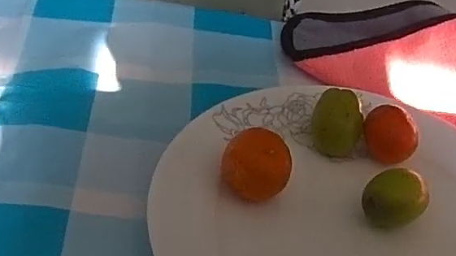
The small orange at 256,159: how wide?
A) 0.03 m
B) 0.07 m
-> A) 0.03 m
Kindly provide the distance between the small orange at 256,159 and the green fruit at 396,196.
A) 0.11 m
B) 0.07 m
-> B) 0.07 m
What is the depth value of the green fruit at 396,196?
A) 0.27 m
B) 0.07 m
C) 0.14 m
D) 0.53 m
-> A) 0.27 m
